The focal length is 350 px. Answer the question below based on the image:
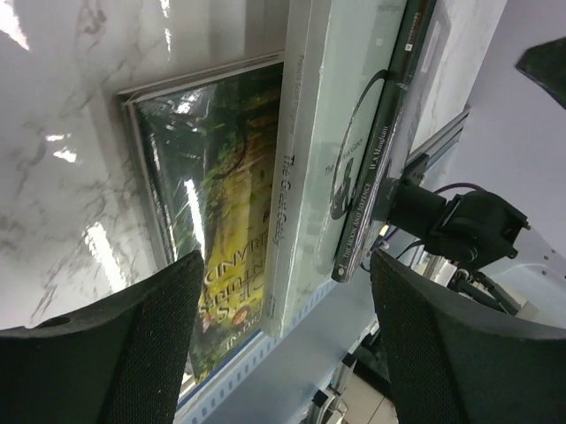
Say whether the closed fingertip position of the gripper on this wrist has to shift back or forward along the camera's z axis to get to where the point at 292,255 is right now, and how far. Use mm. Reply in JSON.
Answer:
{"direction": "forward", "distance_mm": 44}

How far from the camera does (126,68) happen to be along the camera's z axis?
127 mm

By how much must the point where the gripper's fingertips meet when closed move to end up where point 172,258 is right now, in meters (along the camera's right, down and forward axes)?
(-0.055, 0.003, 0.020)

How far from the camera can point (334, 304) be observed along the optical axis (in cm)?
51.1

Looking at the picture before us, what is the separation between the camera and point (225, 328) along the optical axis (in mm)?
247

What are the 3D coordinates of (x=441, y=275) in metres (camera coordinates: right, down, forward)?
(0.622, 0.250, 1.396)

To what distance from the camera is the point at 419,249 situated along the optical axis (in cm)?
93.4

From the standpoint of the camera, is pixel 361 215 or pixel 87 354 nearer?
pixel 87 354

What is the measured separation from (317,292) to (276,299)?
208mm

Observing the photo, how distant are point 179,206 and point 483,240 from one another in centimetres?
35.0

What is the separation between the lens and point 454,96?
20.42 inches

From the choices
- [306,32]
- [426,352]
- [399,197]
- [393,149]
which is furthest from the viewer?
[399,197]

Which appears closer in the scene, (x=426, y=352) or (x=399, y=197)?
(x=426, y=352)

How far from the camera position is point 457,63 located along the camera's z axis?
451mm

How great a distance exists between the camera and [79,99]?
0.12m

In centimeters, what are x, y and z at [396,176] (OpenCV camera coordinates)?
(10.6, -3.6, 33.9)

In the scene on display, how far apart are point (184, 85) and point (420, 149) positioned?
0.44 m

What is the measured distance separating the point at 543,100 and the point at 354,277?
428 millimetres

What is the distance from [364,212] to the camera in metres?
0.27

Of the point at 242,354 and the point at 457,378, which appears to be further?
the point at 242,354

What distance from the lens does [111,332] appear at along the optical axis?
0.07 meters

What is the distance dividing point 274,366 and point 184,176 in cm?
33.8

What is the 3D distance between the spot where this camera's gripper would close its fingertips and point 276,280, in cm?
5.9

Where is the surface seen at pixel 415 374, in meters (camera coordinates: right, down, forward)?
(0.035, 0.045, 0.096)

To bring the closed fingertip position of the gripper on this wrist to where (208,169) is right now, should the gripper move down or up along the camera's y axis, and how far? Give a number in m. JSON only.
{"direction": "up", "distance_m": 0.039}

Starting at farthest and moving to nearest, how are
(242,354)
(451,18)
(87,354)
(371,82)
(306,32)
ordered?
(451,18)
(242,354)
(371,82)
(306,32)
(87,354)

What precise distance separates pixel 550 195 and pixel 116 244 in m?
0.73
